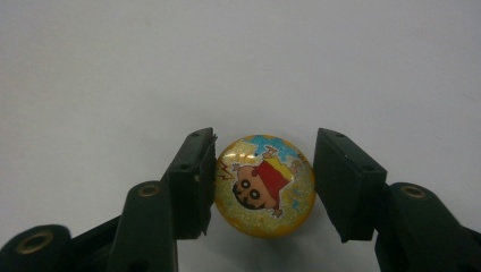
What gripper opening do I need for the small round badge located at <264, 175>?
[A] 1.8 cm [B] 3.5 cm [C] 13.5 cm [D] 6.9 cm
B
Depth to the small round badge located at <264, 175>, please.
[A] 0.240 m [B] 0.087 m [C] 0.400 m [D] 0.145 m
B
